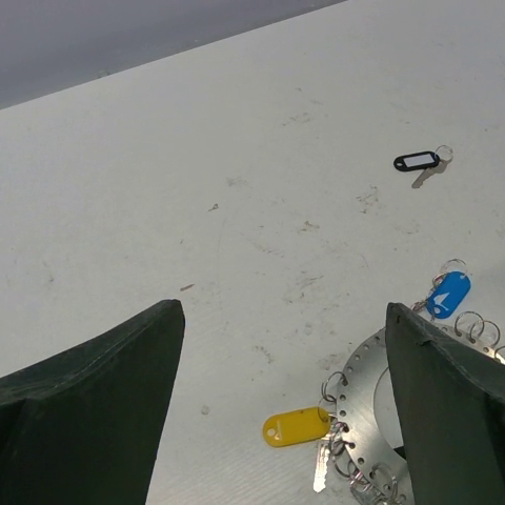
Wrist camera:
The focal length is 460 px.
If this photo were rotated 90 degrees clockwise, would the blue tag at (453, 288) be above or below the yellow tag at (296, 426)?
Below
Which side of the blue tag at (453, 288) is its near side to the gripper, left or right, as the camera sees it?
Left
